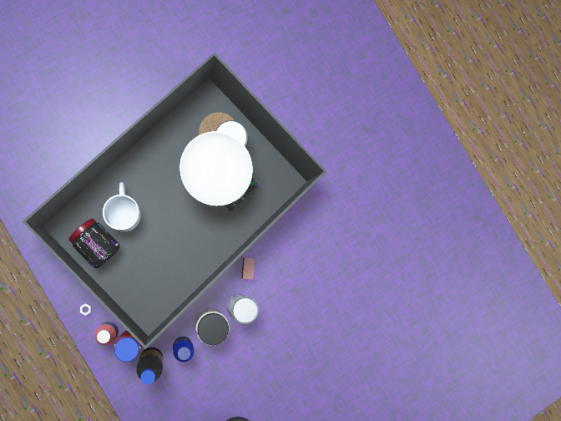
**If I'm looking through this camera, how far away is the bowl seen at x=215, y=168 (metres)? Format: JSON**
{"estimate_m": 1.35}

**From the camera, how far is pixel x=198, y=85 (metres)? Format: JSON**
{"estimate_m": 1.44}

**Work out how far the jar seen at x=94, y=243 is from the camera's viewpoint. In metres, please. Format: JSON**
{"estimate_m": 1.29}

